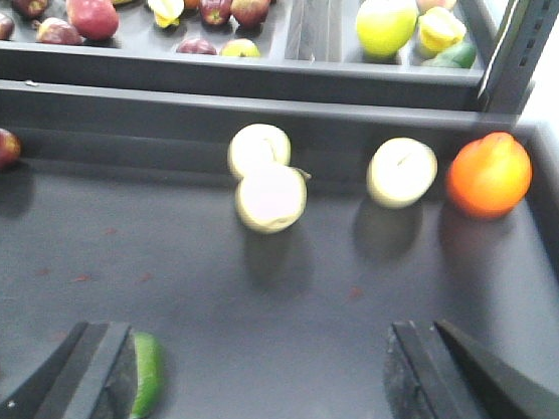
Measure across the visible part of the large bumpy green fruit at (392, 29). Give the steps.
Real span: about 10.4 cm
Endpoints: (356, 29), (414, 29)
Span in the image = 414 - 356 = 58 px
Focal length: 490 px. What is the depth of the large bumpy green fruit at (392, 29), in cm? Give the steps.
Distance = focal length * real span / span in the image = 490 * 10.4 / 58 = 87.9 cm
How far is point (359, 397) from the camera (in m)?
0.481
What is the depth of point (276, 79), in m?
0.800
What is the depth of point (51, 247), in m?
0.616
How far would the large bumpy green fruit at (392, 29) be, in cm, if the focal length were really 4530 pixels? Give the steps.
Distance = focal length * real span / span in the image = 4530 * 10.4 / 58 = 812.3 cm
